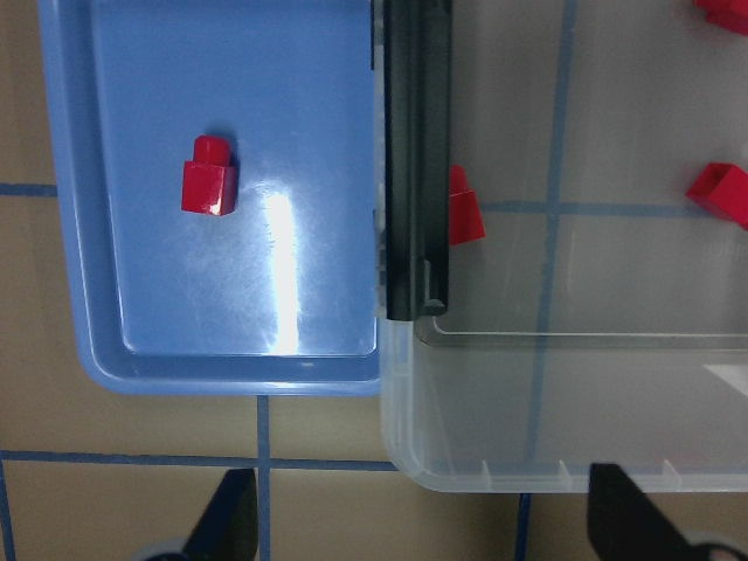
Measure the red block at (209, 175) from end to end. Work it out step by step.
True size ≈ 5.8 cm
Endpoints: (207, 212), (213, 136)
Size in the image = √((213 - 207)² + (212 - 136)²) = 76 px
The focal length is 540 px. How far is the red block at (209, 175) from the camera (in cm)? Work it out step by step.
Depth = focal length · true size / size in the image = 540 · 5.8 / 76 = 41.2 cm
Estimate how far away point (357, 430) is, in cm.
48.5
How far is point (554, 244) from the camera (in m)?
0.445
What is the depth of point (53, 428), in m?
0.483
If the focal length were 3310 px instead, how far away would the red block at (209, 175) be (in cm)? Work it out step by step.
Depth = focal length · true size / size in the image = 3310 · 5.8 / 76 = 252.6 cm
